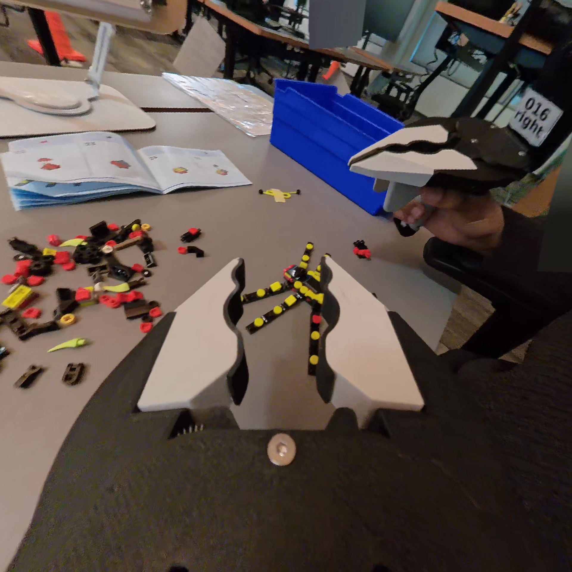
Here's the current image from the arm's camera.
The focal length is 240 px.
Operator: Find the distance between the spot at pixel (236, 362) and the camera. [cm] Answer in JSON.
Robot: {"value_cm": 7.3}
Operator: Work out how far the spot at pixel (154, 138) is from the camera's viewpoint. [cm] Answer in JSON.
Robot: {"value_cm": 37.7}
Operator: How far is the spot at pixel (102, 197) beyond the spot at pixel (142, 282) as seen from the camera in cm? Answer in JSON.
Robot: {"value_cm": 5.2}
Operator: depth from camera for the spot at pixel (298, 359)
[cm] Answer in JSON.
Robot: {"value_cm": 21.5}
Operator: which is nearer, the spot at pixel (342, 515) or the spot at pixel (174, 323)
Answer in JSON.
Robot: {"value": "spot at pixel (342, 515)"}
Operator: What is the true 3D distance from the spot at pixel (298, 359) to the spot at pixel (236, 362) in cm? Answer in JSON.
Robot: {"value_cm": 15.0}
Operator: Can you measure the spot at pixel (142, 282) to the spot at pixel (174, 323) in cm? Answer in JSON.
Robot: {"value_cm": 15.5}
